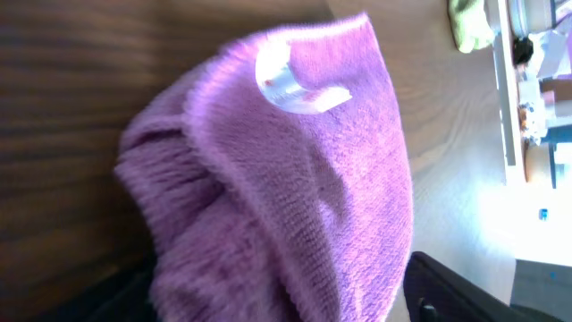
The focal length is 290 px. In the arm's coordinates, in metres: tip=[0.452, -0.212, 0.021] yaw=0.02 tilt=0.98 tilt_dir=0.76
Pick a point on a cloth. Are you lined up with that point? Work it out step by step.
Cloth: pixel (269, 188)
Spot straight below the gripper: (285, 264)
Gap right in the picture ≈ -0.021 m
Gap up in the picture ≈ 0.023 m
Picture right, in the arm's axes = (cos(yaw), sin(yaw)) = (cos(0.02), sin(0.02)) = (1.000, 0.020)
Picture up, in the arm's axes = (-sin(yaw), cos(yaw)) = (-0.020, 1.000)
Move = gap right · picture right + gap up · picture up = -0.021 · (1.000, 0.020) + 0.023 · (-0.020, 1.000) = (-0.021, 0.023) m
Target = tip + move = (0.452, -0.212) + (-0.021, 0.023) = (0.431, -0.189) m
Distance to move = √((-0.021)² + 0.023²) = 0.031 m
Lined up (within 0.02 m)? 0.031 ≥ 0.02, so no
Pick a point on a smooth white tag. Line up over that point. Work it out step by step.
Smooth white tag: pixel (297, 99)
Spot straight below the gripper: (285, 264)
Gap right in the picture ≈ -0.002 m
Gap up in the picture ≈ 0.054 m
Picture right, in the arm's axes = (cos(yaw), sin(yaw)) = (cos(0.02), sin(0.02)) = (1.000, 0.020)
Picture up, in the arm's axes = (-sin(yaw), cos(yaw)) = (-0.020, 1.000)
Move = gap right · picture right + gap up · picture up = -0.002 · (1.000, 0.020) + 0.054 · (-0.020, 1.000) = (-0.003, 0.054) m
Target = tip + move = (0.452, -0.212) + (-0.003, 0.054) = (0.449, -0.158) m
Distance to move = √((-0.003)² + 0.054²) = 0.054 m
Lined up before moving (within 0.02 m)? 0.054 ≥ 0.02, so no
